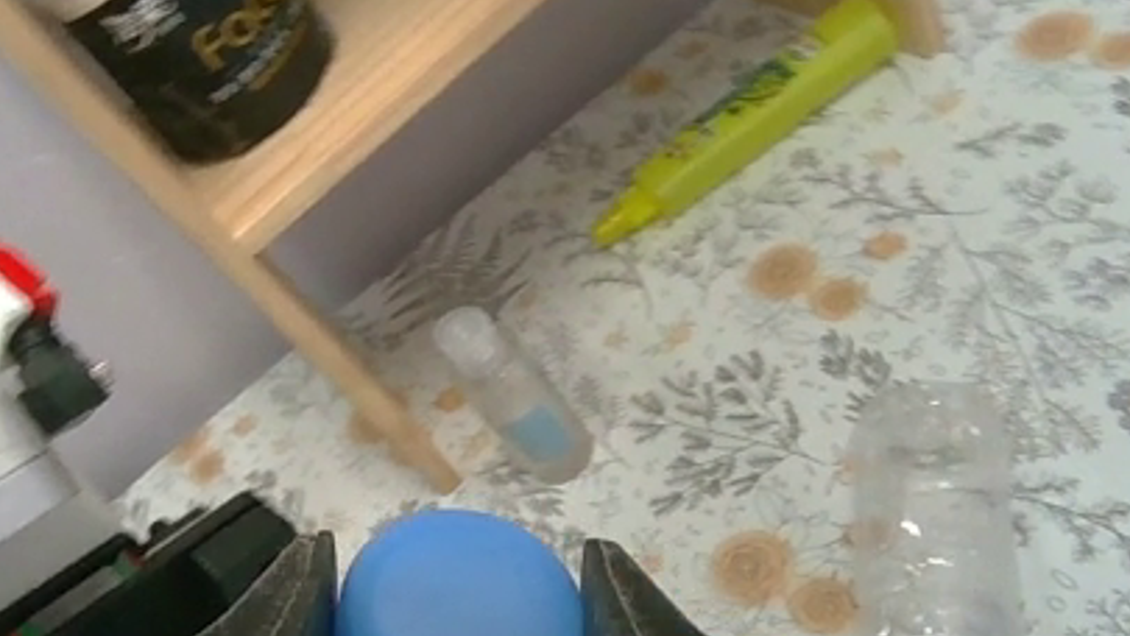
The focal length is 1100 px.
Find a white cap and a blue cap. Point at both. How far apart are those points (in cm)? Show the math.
White cap: at (464, 333), depth ≈ 53.3 cm
Blue cap: at (458, 606), depth ≈ 13.4 cm
Gap in the image plane ≈ 6.6 cm
Depth gap = 53.3 - 13.4 = 39.9 cm
Straight-line distance = sqrt(gap in the image plane^2 + depth gap^2) = sqrt(6.6^2 + 39.9^2) = 40.4 cm
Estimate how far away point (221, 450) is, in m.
0.768
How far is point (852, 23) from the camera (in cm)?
64.1
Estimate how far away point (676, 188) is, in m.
0.660
